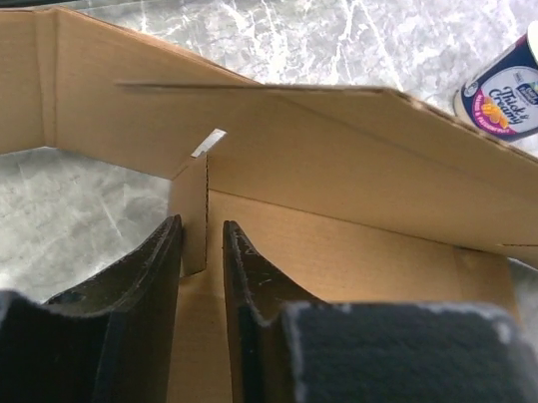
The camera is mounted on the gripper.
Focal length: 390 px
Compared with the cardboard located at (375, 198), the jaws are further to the left in the image.
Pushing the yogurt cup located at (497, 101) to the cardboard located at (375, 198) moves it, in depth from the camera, closer
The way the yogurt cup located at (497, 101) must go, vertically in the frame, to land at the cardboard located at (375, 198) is down.
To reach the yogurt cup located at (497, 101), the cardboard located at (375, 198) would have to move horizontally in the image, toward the right.
